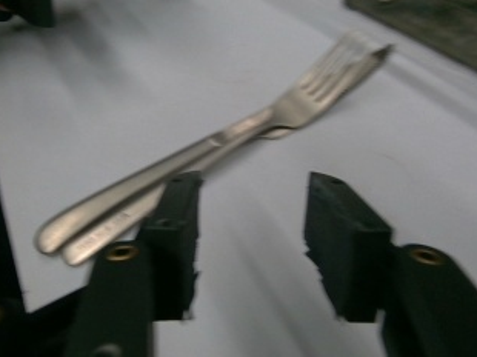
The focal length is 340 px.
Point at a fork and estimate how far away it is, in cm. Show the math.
Pixel: (300, 106)
Edges: (48, 253), (376, 48)
Span in pixels = √((376 - 48)² + (253 - 48)²) = 387 px
Actual span ≈ 22.3 cm
Depth = focal length × actual span / span in pixels = 340 × 22.3 / 387 = 19.6 cm
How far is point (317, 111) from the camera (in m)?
0.188
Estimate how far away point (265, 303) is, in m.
0.139
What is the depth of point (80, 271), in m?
0.164
